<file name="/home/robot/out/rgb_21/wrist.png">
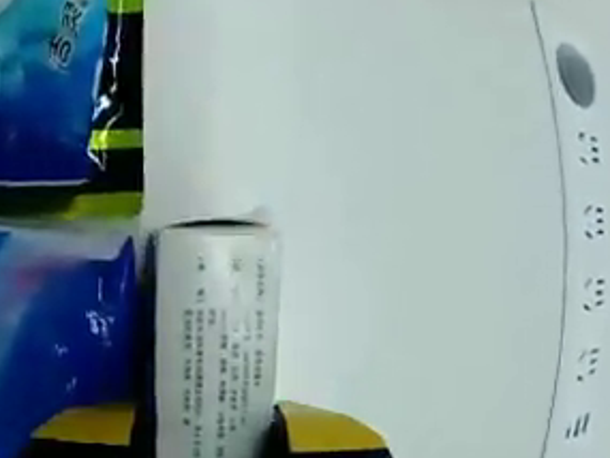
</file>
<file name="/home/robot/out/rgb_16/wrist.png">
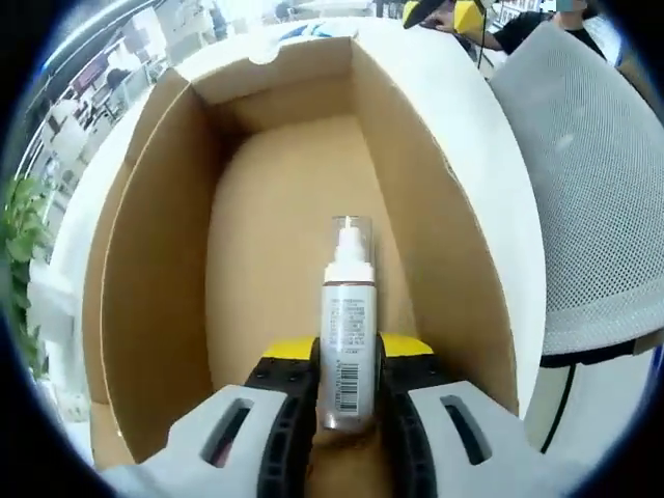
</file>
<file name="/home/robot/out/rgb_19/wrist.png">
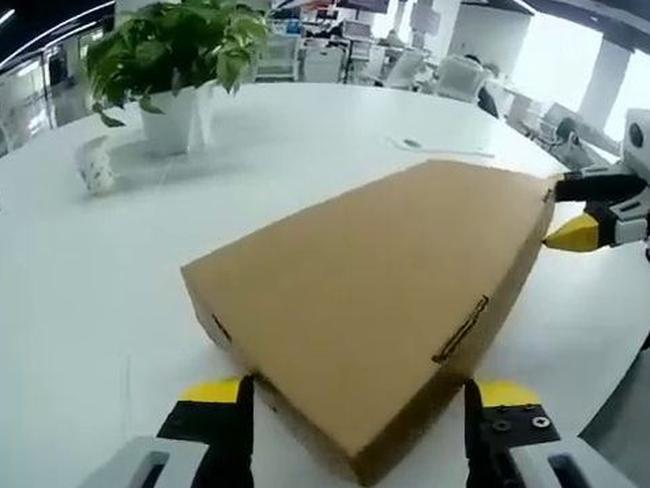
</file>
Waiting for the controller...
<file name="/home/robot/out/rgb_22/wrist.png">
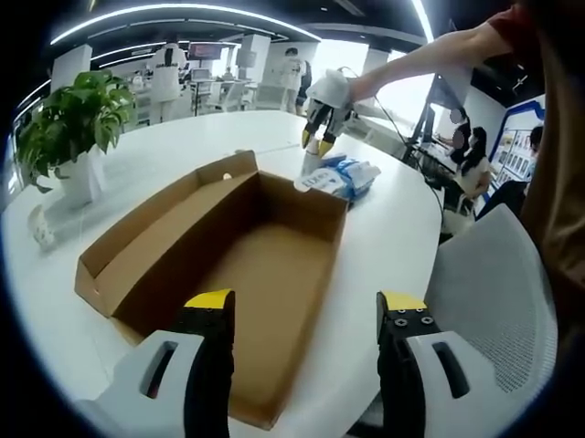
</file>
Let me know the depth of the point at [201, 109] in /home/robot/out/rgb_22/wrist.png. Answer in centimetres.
293.0 cm

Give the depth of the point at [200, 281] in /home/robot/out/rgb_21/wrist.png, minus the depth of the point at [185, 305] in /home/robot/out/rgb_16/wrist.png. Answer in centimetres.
-2.1 cm

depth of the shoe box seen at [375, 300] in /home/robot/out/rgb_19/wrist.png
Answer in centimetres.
11.3 cm

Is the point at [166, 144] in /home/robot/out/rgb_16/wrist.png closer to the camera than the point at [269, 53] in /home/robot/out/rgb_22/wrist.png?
yes

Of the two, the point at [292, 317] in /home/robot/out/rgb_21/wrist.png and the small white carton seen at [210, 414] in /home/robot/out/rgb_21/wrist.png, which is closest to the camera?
the small white carton seen at [210, 414] in /home/robot/out/rgb_21/wrist.png

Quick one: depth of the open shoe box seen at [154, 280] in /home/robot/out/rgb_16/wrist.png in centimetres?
9.2 cm

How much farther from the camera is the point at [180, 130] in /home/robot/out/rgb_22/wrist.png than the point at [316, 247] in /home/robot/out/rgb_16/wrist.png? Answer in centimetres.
50.6 cm

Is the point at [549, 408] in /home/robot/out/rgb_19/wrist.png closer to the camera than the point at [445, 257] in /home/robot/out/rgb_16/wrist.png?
no

